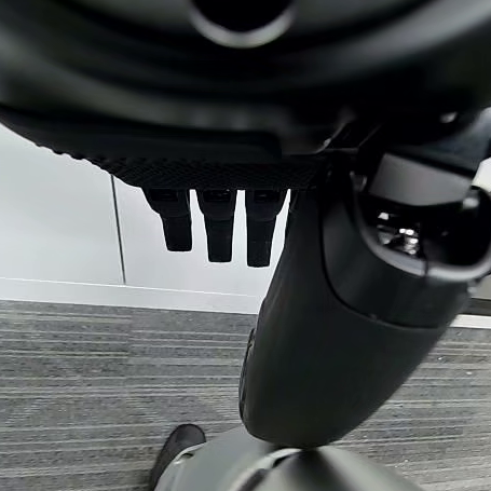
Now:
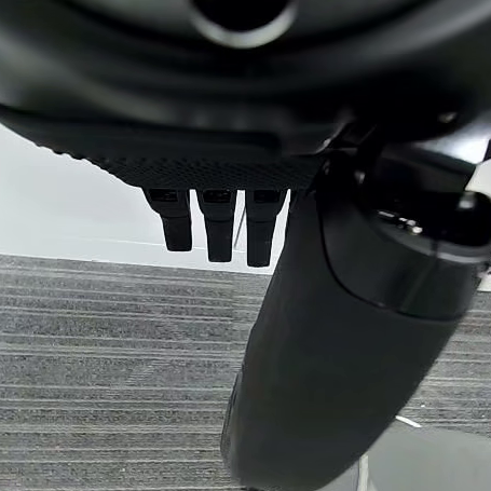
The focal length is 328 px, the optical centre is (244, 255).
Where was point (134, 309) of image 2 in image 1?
[21, 346]
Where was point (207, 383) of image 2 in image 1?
[96, 420]
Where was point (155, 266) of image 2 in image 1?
[50, 302]
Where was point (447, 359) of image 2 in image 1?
hidden
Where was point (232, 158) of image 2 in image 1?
on the gripper
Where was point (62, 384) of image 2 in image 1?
out of view
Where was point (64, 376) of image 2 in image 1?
out of view
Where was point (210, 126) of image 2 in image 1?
on the gripper
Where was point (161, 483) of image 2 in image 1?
out of view
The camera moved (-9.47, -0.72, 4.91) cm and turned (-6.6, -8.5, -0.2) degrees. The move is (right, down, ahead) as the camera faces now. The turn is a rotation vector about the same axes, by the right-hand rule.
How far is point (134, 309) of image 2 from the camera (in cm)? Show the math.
In image 1: (21, 346)
Lens distortion: small
Without the rotation = (21, 346) rotated by (6.6, 8.5, 0.2) degrees = (90, 300)
Parallax in x = 90 - 134 = -44 px
Pixels from centre = 90 - 244 = -154 px
Depth = (focal length * move right - pixels from centre * move ahead) / parallax = (328 * (-9.47) - (-154) * 4.91) / (-44) = (-3106.16 - (-756.14)) / (-44) = -2350.02 / (-44) = 53.4 cm
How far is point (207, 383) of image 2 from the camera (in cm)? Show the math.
In image 1: (96, 420)
Lens distortion: small
Without the rotation = (96, 420) rotated by (6.6, 8.5, 0.2) degrees = (156, 368)
Parallax in x = 156 - 207 = -51 px
Pixels from centre = 156 - 244 = -88 px
Depth = (focal length * move right - pixels from centre * move ahead) / parallax = (328 * (-9.47) - (-88) * 4.91) / (-51) = (-3106.16 - (-432.08)) / (-51) = -2674.08 / (-51) = 52.4 cm
